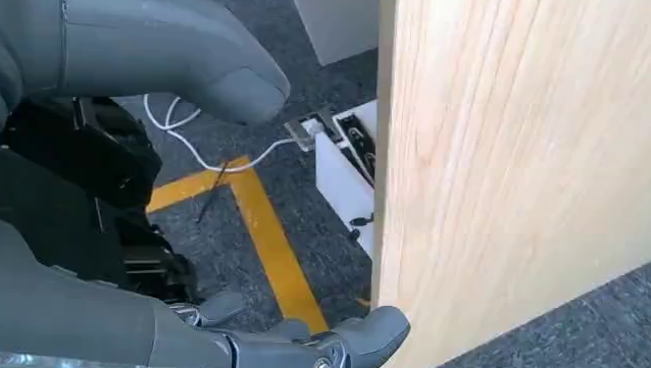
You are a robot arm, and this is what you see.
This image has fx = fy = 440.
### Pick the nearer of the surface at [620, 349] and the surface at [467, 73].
the surface at [467, 73]

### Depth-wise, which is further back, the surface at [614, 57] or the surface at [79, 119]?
the surface at [79, 119]

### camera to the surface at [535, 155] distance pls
roughly 34.8cm

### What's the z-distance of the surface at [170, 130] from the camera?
roughly 104.6cm

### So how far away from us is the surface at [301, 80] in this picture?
roughly 115.4cm

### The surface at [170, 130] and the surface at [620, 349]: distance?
roughly 96.5cm

